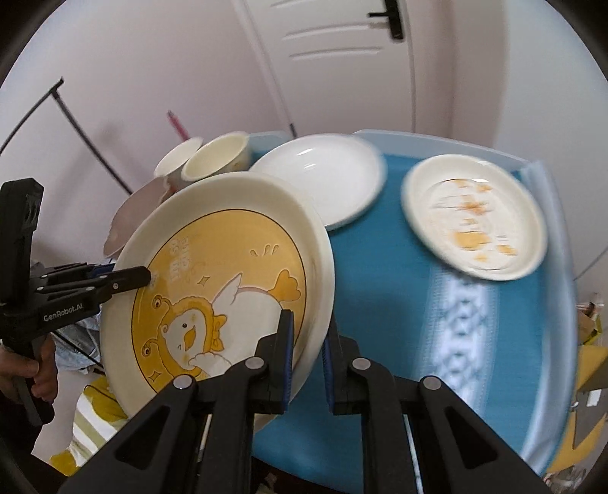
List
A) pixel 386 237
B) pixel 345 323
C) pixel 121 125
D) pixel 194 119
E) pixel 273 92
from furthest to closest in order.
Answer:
1. pixel 273 92
2. pixel 194 119
3. pixel 121 125
4. pixel 386 237
5. pixel 345 323

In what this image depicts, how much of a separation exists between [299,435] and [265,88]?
1439mm

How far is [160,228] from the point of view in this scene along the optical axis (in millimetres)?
174

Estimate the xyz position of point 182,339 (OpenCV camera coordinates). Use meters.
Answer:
(-0.091, 0.063, 0.153)

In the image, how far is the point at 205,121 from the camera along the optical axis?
0.820 metres

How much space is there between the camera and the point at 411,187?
0.218 meters

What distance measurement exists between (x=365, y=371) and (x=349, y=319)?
0.125 meters

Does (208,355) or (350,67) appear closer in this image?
(208,355)

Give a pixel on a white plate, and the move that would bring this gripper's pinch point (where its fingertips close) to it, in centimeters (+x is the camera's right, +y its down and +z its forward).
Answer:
[327, 175], offset (2.9, -13.4, 14.5)

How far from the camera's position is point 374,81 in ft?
2.812

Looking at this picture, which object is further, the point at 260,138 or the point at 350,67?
the point at 350,67

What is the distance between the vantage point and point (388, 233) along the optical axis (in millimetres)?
229

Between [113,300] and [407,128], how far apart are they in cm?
131.5

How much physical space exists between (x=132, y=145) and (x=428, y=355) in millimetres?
921

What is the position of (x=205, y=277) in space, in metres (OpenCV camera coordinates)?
(-0.073, 0.016, 0.165)

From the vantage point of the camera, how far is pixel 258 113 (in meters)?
1.087

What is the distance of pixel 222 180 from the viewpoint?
0.160m

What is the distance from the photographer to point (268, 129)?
120.6 centimetres
